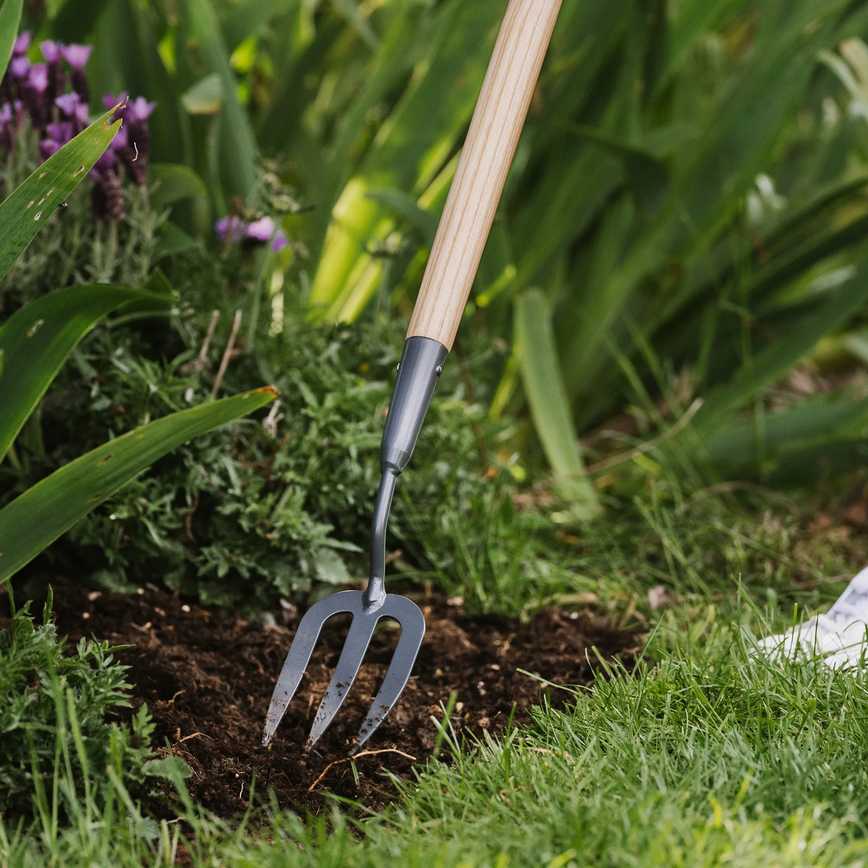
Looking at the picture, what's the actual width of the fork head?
0.071m.
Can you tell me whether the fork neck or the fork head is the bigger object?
The fork neck.
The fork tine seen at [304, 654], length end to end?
0.098m.
